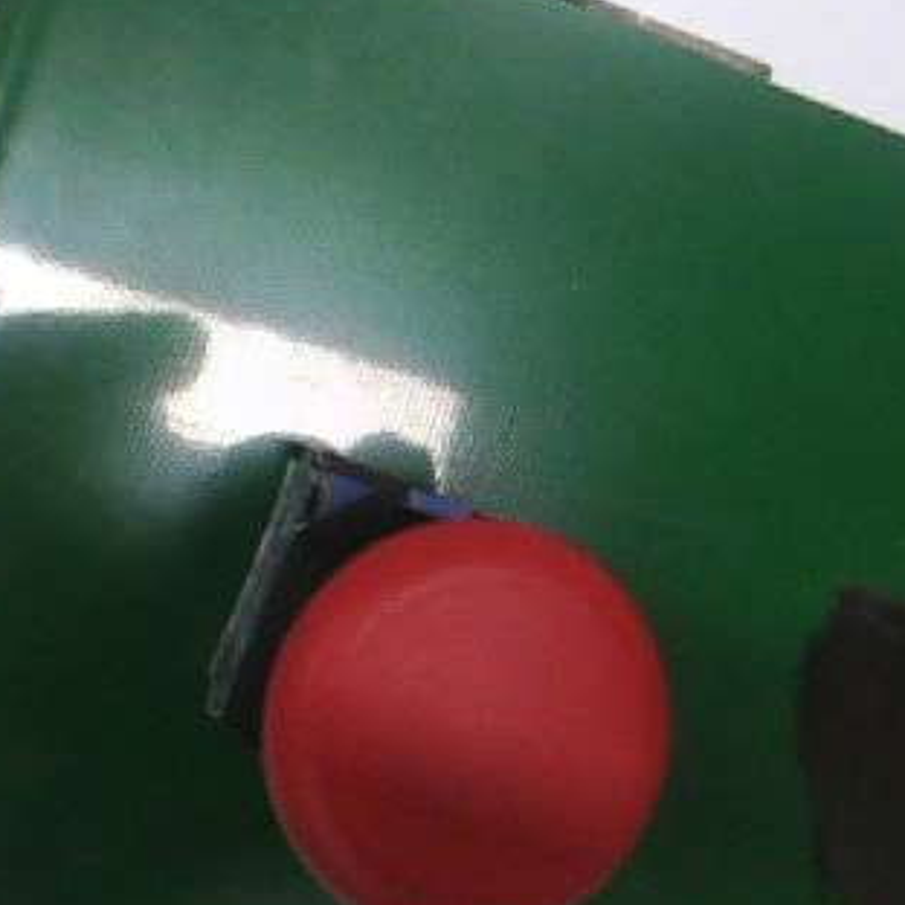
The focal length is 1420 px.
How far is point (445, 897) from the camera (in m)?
0.136
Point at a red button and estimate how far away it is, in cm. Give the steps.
Position in the image: (468, 712)
Edge pixels: (265, 729), (668, 729)
Apparent size = 668 - 265 = 403 px
Physical size ~ 4.0 cm
Distance from the camera = focal length * physical size / apparent size = 1420 * 4.0 / 403 = 14.1 cm
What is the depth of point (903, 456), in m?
0.219
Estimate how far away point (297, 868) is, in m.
0.201
